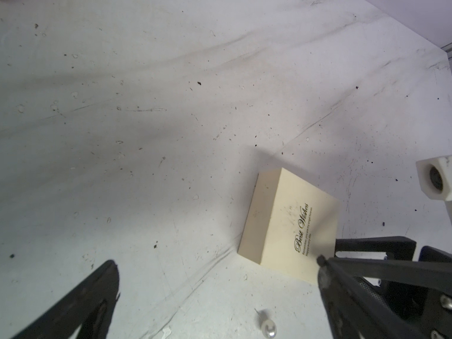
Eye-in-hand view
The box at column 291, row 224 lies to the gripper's right.
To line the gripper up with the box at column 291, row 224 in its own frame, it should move 6.1cm to the right and 3.8cm down.
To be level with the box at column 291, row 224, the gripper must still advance 6.8cm.
